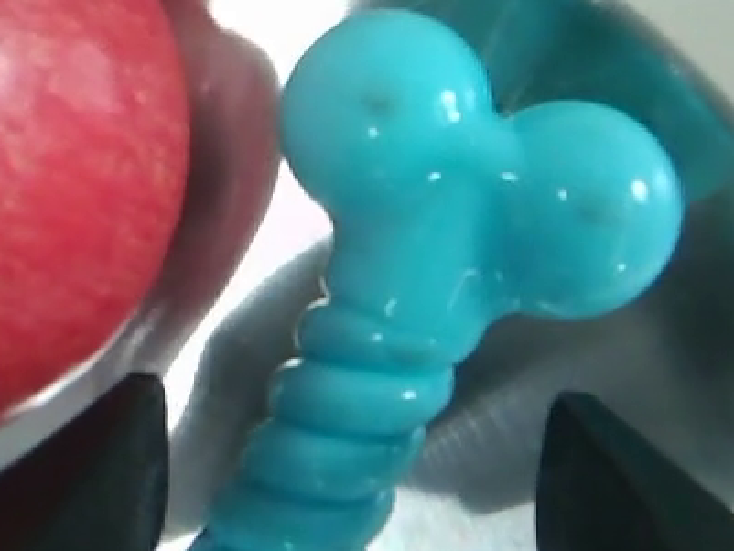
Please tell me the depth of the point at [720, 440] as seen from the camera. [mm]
That's 145 mm.

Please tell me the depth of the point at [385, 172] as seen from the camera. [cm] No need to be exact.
It's about 12 cm away.

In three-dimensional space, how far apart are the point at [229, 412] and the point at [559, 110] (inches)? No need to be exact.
Looks like 3 in.

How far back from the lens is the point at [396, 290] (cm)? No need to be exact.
The point at [396, 290] sits about 12 cm away.

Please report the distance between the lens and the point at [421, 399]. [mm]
Approximately 125 mm.

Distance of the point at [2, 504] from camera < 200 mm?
yes

